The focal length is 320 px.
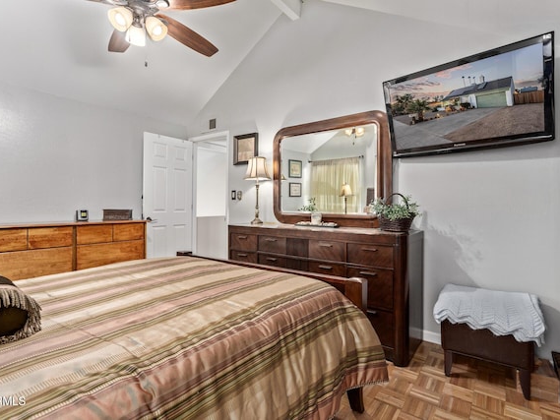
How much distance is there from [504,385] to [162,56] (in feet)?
14.2

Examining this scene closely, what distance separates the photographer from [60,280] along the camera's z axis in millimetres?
1535

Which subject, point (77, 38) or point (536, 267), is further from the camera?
point (77, 38)

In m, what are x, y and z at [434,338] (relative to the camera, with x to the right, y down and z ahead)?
(1.31, 1.09, 2.74)

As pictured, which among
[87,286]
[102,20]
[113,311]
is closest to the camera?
[113,311]

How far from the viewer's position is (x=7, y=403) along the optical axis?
23.8 inches

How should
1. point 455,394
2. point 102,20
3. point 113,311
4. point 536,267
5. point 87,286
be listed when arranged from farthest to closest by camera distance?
point 102,20, point 536,267, point 455,394, point 87,286, point 113,311

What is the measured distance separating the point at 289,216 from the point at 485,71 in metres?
2.16

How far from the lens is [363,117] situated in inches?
121

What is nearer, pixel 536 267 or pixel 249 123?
pixel 536 267

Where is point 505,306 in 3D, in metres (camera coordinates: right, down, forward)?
(1.47, 0.63, 2.12)

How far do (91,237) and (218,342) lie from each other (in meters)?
3.15

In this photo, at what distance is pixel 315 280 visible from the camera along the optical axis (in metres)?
1.66

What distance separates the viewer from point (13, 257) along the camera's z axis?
114 inches

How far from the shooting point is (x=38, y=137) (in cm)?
340

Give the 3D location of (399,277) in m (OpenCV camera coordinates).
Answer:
(0.86, 0.49, 2.35)

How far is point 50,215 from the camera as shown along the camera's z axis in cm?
350

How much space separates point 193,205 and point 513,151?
3.87 meters

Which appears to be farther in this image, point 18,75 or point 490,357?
point 18,75

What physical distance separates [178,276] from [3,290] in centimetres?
79

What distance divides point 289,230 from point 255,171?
3.34 ft

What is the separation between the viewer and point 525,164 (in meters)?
2.39

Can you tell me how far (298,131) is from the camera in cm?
351
